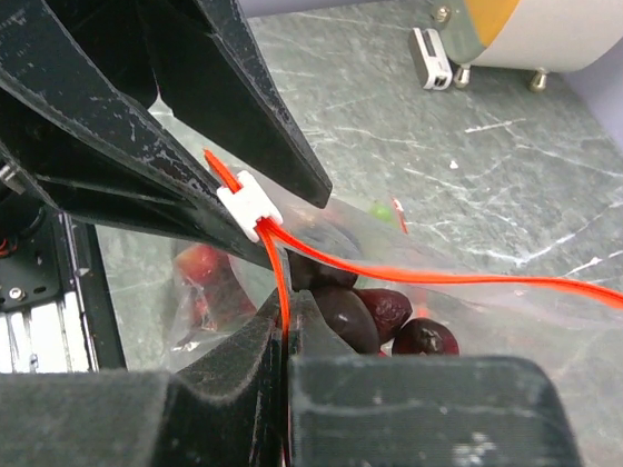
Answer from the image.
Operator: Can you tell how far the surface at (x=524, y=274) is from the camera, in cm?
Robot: It's 50.5 cm away.
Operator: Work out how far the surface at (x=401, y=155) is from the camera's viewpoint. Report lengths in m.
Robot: 0.562 m or so.
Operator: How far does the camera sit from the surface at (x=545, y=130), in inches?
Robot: Somewhere near 24.5 in.
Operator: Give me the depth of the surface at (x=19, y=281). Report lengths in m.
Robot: It's roughly 0.405 m from the lens.
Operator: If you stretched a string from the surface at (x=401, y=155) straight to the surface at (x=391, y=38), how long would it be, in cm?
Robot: They're about 22.3 cm apart.
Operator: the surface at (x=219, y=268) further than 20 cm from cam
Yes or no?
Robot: Yes.
